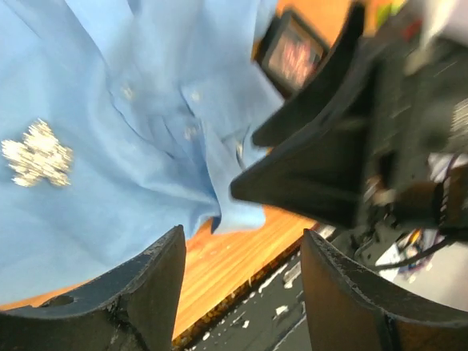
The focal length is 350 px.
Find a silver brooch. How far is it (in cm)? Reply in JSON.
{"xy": [38, 153], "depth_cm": 20.0}
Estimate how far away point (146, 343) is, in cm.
8.8
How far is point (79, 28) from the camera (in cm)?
20.2
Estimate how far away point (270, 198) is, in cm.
20.3
